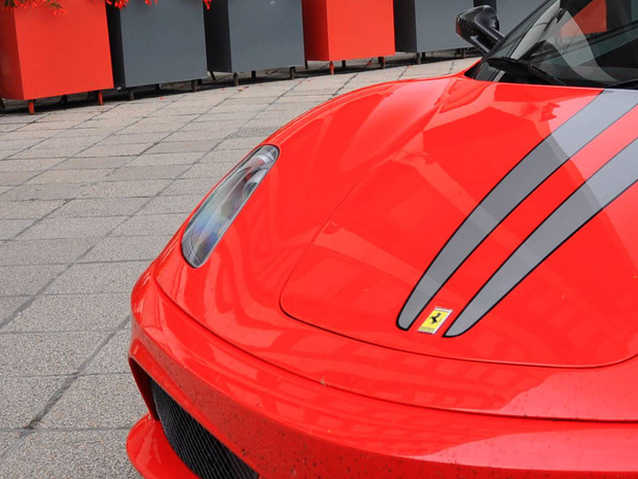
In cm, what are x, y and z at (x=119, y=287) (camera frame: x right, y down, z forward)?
(-77, 19, 481)

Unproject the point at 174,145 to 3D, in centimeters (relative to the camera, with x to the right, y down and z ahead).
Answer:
(-98, -65, 842)

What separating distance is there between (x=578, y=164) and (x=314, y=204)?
1.91 feet

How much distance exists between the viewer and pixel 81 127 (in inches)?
385

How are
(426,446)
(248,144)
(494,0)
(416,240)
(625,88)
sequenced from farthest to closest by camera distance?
1. (494,0)
2. (248,144)
3. (625,88)
4. (416,240)
5. (426,446)

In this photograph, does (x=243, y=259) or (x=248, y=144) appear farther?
(x=248, y=144)

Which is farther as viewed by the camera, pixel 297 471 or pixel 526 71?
pixel 526 71

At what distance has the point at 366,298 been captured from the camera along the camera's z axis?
2.22 meters

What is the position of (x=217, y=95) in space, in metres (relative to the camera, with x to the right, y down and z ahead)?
(-0.94, -1.36, 11.45)

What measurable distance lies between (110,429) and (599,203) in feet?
5.43

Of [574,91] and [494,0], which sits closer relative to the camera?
[574,91]

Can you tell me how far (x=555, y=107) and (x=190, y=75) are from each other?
930 cm

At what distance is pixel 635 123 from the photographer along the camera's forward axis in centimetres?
251

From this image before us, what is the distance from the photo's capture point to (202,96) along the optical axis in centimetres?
1145

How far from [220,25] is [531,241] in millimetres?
10170

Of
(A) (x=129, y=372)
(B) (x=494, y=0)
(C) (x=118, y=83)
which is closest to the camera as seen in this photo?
(A) (x=129, y=372)

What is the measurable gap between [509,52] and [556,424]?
64.1 inches

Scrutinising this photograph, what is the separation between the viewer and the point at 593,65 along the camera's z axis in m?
2.94

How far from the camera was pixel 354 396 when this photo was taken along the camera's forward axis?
2007 mm

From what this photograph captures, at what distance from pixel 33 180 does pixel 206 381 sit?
5.49m

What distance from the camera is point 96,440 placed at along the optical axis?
3.28 metres

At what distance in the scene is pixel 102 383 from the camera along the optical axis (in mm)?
3724

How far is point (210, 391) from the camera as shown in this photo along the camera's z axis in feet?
7.28
